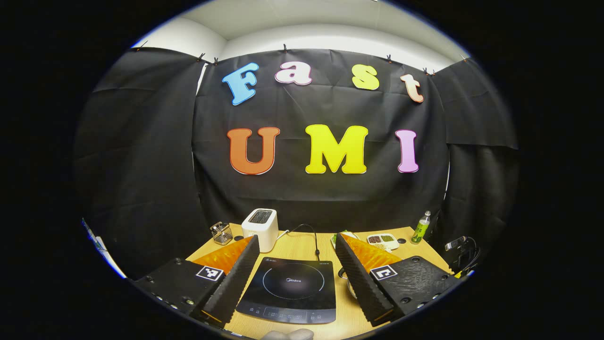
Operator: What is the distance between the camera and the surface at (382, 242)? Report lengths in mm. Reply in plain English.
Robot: The surface at (382, 242) lies at roughly 566 millimetres from the camera.
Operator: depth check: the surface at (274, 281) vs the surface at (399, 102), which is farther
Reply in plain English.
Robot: Between the surface at (274, 281) and the surface at (399, 102), the object deeper in the scene is the surface at (399, 102).
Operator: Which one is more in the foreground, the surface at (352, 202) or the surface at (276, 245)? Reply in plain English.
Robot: Between the surface at (276, 245) and the surface at (352, 202), the nearer to the camera turns out to be the surface at (276, 245).
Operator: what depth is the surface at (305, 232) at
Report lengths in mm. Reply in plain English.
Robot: Relative to the camera, the surface at (305, 232) sits at a depth of 779 millimetres.
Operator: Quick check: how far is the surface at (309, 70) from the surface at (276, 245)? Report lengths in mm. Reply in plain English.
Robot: The straight-line distance between the surface at (309, 70) and the surface at (276, 245) is 1079 millimetres.
